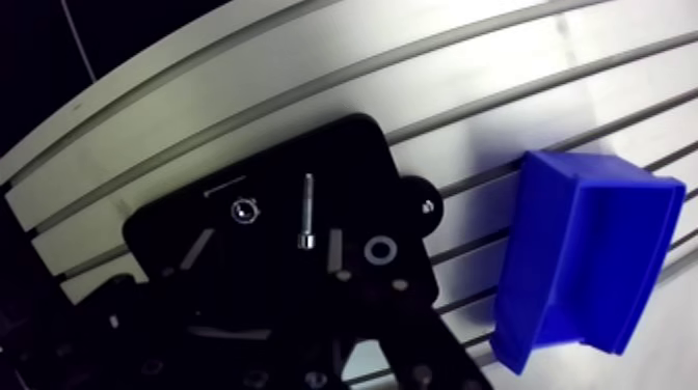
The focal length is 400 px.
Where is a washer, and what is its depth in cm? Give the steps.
Pixel: (380, 249)
Edges: (364, 250), (397, 250)
Apparent size = 397 − 364 = 33 px
True size ≈ 2.3 cm
Depth = focal length × true size / apparent size = 400 × 2.3 / 33 = 27.9 cm
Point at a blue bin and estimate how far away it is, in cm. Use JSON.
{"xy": [582, 259], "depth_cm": 29.6}
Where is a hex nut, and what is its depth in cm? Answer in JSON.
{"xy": [242, 210], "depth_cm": 26.1}
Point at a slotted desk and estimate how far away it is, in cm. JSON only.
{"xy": [467, 82], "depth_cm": 24.1}
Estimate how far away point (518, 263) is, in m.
0.267
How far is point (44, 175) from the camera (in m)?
0.259
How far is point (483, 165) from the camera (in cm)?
26.4
